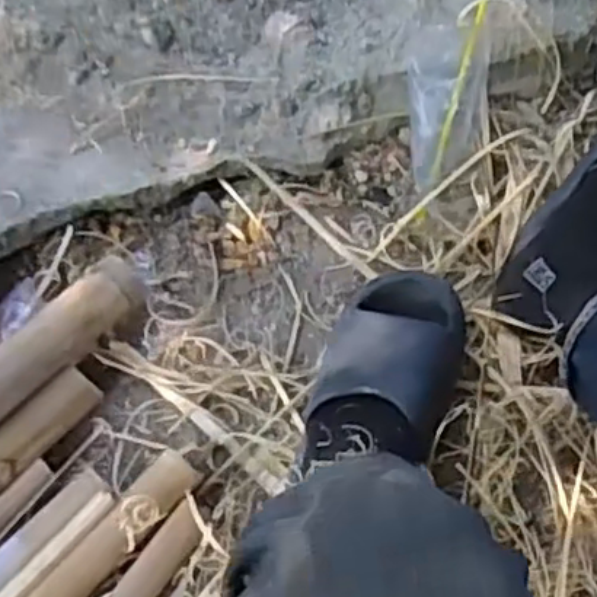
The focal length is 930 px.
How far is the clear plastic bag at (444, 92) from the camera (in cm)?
94.3
